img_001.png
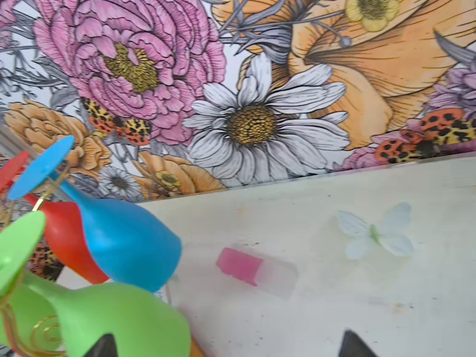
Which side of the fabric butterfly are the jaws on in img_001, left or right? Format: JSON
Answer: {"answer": "left"}
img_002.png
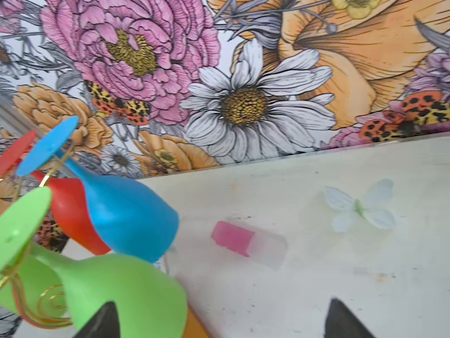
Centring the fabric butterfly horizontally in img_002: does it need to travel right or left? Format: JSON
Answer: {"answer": "left"}
